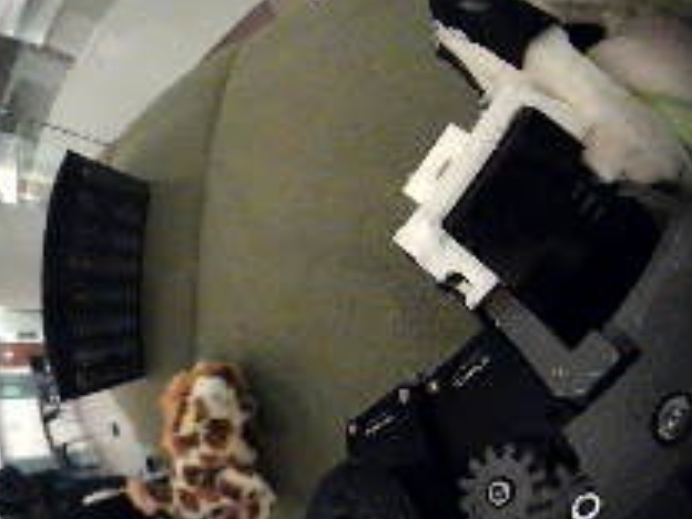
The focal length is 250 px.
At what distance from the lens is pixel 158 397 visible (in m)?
0.30

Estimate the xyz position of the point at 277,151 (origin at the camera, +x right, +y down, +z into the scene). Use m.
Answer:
(-0.066, -0.105, 0.227)

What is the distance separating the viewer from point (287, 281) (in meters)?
0.21

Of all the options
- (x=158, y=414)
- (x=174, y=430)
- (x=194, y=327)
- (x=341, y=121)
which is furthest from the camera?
(x=158, y=414)

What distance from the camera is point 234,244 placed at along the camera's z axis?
0.789ft

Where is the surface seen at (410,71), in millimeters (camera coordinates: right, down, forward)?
(57, -159, 178)

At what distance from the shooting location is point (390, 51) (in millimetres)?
186

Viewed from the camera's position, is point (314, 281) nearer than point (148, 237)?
Yes

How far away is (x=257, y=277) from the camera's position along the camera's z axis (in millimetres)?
225

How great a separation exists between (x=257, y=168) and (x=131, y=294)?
27.6cm

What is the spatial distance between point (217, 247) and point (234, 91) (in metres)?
0.21

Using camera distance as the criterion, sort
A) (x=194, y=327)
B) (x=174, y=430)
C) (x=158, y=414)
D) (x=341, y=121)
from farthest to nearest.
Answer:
(x=158, y=414)
(x=194, y=327)
(x=341, y=121)
(x=174, y=430)

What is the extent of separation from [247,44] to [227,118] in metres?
0.14

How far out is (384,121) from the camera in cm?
18.5

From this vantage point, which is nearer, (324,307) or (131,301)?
(324,307)

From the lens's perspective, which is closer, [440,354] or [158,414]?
[440,354]

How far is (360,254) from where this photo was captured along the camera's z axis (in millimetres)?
186

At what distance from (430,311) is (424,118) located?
0.14 metres

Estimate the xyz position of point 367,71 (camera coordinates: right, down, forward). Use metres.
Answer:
(0.022, -0.171, 0.195)

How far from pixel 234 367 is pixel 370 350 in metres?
0.12

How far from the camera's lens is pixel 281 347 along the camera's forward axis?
209mm

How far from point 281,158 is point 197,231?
5.43 inches

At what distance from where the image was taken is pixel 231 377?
0.576 feet
